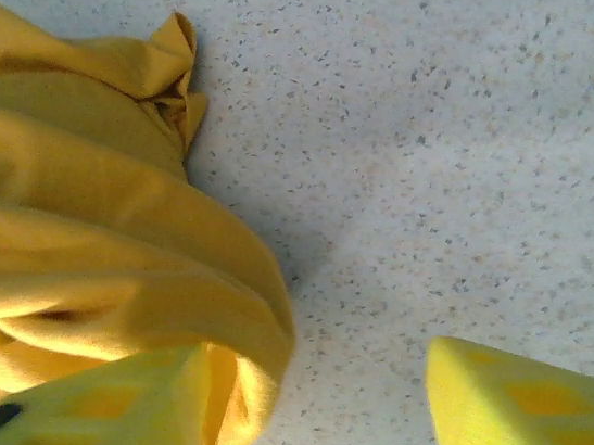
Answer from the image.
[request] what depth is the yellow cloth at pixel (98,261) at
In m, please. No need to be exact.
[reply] about 0.12 m
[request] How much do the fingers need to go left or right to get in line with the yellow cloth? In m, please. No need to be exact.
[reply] left 0.06 m
